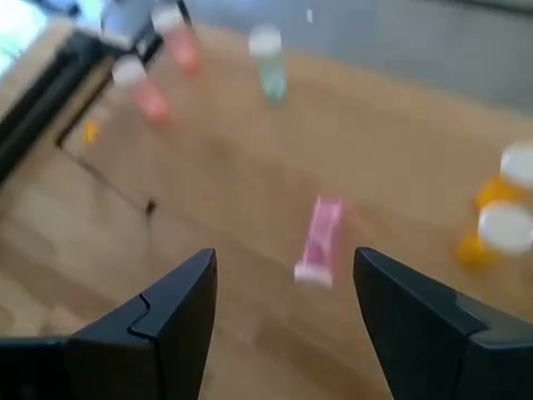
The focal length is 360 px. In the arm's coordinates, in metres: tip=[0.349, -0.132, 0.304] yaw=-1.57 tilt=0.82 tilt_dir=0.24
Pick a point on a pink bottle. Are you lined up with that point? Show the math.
Pink bottle: at (317, 238)
Spot straight below the gripper: (338, 336)
Error right in the picture ≈ -0.004 m
Error up in the picture ≈ 0.058 m
Picture right, in the arm's axes = (cos(yaw), sin(yaw)) = (cos(-1.57), sin(-1.57)) = (0.001, -1.000)
Picture up, in the arm's axes = (-sin(yaw), cos(yaw)) = (1.000, 0.001)
Move = error right × picture right + error up × picture up = -0.004 × (0.001, -1.000) + 0.058 × (1.000, 0.001) = (0.058, 0.004) m
New position = tip + move = (0.349, -0.132) + (0.058, 0.004) = (0.407, -0.128) m
Distance to move = √(0.058² + 0.004²) = 0.058 m
Lined up (within 0.02 m)? 0.058 ≥ 0.02, so no
